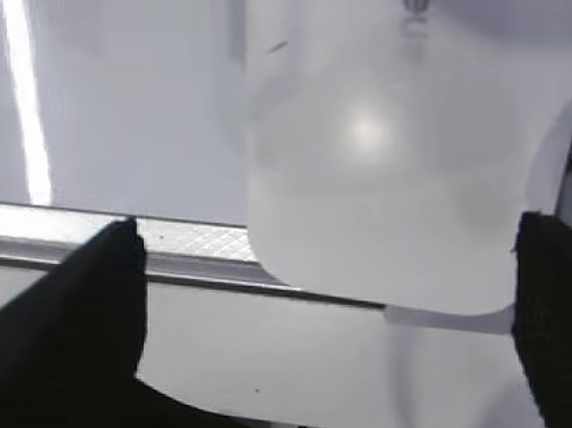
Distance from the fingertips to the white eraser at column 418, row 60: 4.0 cm.
